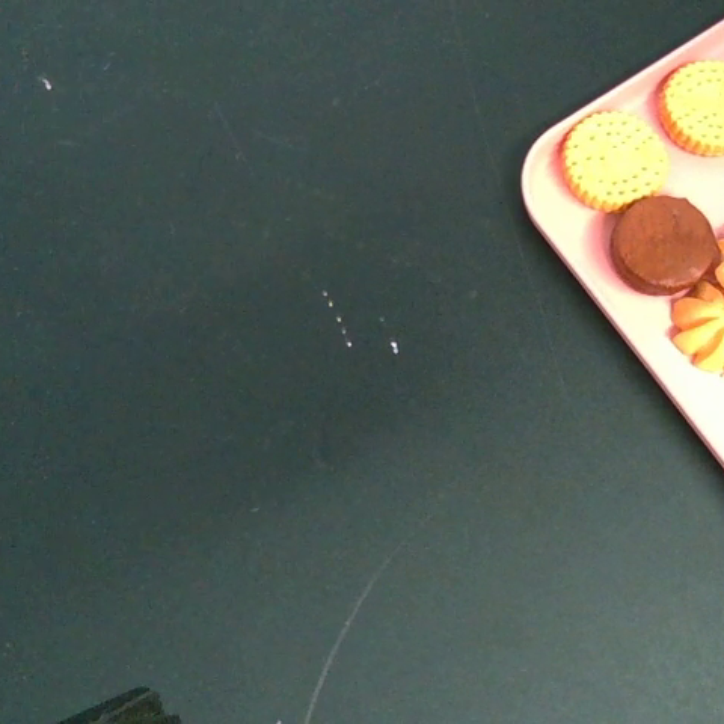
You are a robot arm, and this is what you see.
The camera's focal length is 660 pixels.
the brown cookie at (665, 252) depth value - 28.2 cm
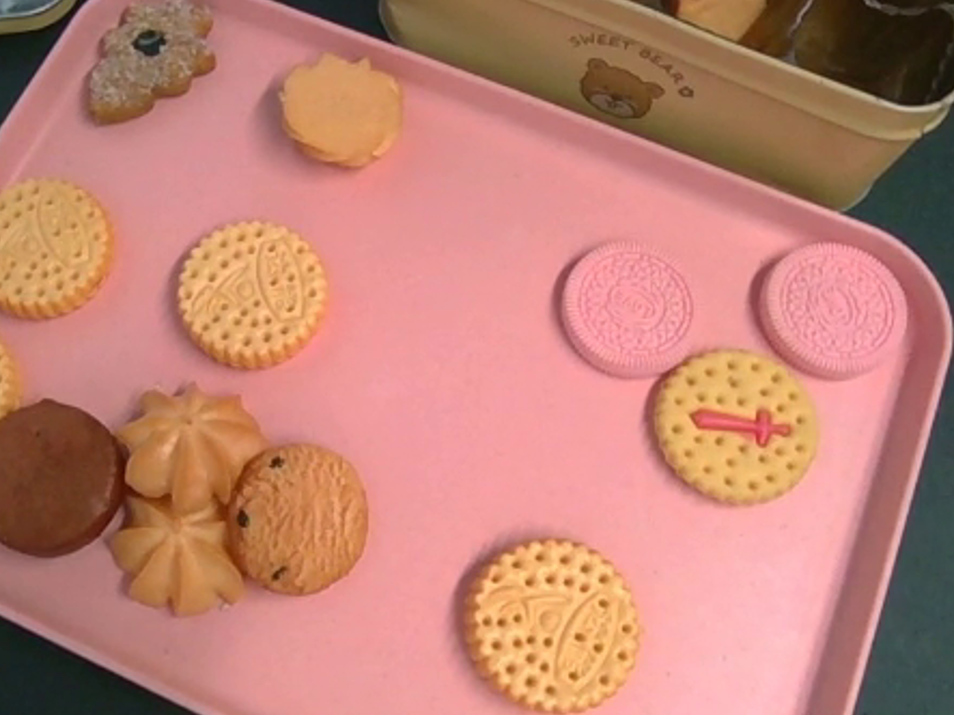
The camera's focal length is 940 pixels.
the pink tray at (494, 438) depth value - 28.6 cm
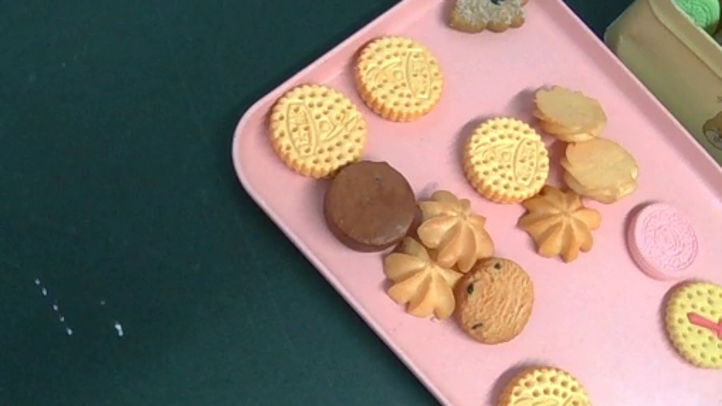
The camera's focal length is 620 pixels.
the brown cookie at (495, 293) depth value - 29.9 cm
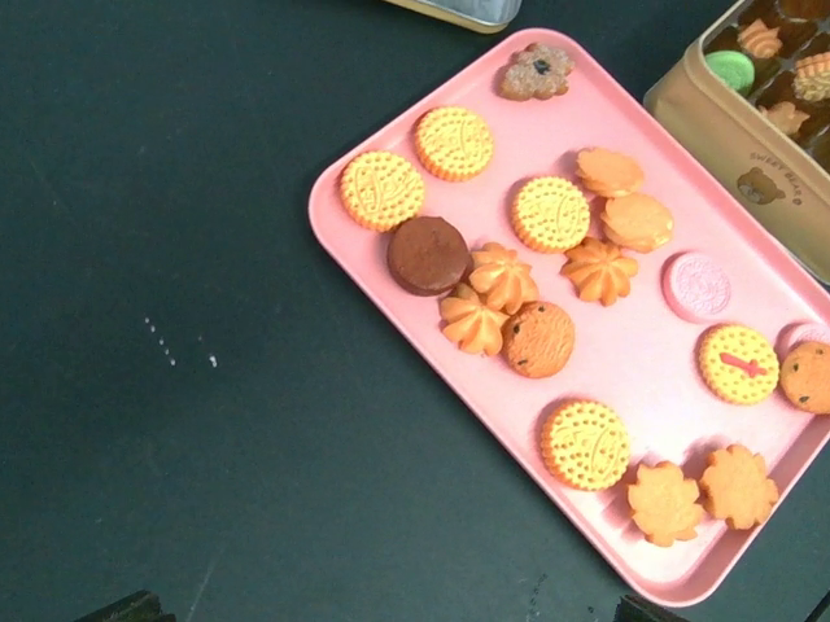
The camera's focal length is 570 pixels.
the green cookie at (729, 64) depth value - 33.9 cm
